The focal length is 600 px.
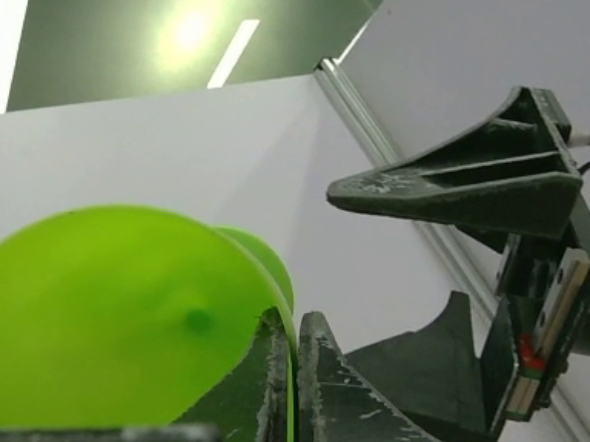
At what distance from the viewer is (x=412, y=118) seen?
0.85 m

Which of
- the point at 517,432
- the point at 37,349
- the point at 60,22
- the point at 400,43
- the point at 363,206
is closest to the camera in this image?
the point at 37,349

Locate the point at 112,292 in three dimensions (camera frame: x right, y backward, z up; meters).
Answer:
(-0.044, -0.145, -0.017)

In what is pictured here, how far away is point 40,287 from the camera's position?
13.2 centimetres

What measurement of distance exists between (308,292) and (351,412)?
2.026 feet

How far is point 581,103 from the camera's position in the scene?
676 millimetres

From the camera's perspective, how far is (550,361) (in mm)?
217

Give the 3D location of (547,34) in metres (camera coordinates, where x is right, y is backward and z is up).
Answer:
(0.287, -0.689, 0.212)

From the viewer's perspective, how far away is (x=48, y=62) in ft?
5.59

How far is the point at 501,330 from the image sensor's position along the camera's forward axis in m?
0.25

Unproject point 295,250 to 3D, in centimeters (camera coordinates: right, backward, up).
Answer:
(0.1, -72.5, -3.7)

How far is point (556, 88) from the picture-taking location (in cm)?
69.3

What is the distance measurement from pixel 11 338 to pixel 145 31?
1.92 metres

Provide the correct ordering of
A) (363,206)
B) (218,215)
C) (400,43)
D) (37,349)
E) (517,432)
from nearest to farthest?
(37,349) → (363,206) → (218,215) → (517,432) → (400,43)

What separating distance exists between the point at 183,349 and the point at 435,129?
28.33 inches

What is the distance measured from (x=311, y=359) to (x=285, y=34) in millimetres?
2181

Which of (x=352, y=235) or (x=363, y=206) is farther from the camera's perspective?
(x=352, y=235)

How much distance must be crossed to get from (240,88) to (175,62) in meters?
1.16

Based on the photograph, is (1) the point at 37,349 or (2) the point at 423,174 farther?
(2) the point at 423,174

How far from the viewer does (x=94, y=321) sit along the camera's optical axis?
5.72 inches

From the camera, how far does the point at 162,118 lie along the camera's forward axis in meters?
0.73

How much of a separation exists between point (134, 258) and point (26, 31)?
1.82m
